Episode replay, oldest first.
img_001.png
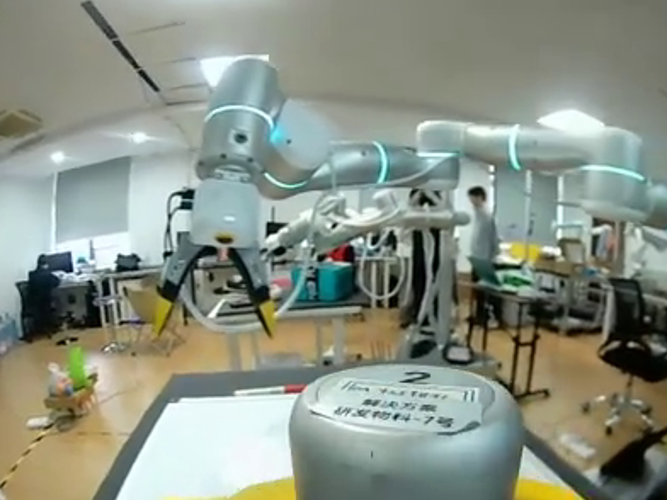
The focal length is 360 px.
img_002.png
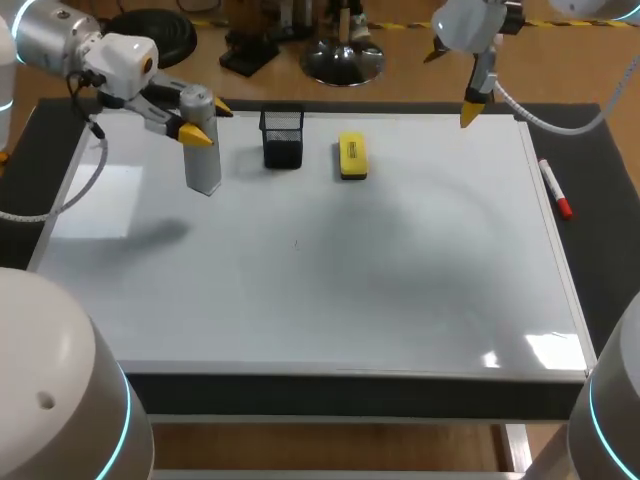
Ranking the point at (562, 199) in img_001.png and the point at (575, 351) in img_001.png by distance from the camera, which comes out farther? point at (562, 199) in img_001.png
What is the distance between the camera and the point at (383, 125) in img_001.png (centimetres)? 472
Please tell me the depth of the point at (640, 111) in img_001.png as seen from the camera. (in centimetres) 248
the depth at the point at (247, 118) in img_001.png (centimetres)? 44
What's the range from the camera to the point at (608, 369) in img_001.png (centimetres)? 234
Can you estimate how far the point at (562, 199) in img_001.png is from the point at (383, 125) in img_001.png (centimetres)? 282
